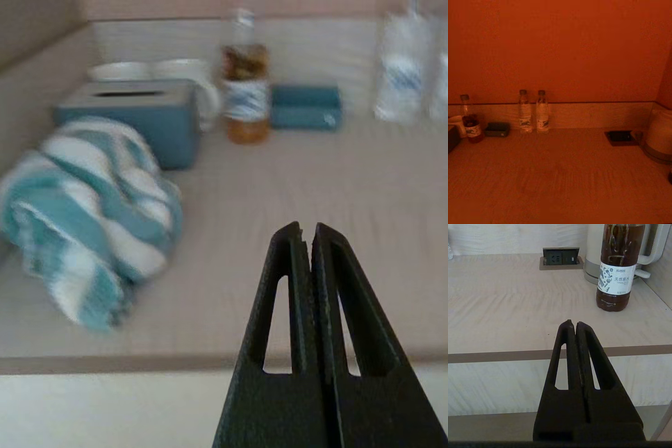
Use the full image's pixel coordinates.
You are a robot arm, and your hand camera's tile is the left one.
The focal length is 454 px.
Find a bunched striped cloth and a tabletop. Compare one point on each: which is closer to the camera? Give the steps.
Bunched striped cloth: at (84, 218), depth ≈ 37.6 cm
Tabletop: at (377, 229), depth ≈ 48.4 cm
Compare the depths: 37.6 < 48.4
Closer: bunched striped cloth
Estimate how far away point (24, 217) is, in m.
0.381
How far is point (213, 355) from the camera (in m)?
0.354
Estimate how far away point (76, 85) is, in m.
0.600
